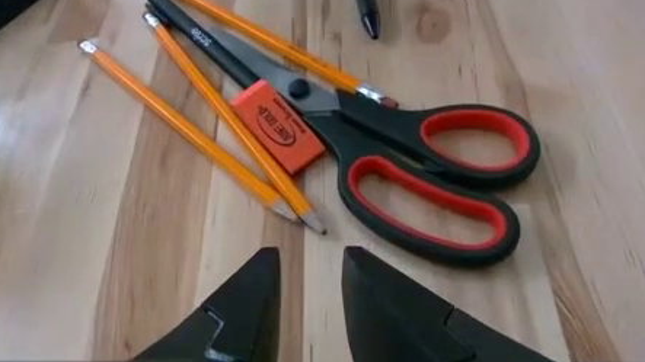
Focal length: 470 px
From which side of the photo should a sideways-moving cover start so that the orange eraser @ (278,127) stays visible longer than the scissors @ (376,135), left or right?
right
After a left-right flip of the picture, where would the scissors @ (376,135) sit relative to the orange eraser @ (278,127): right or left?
left
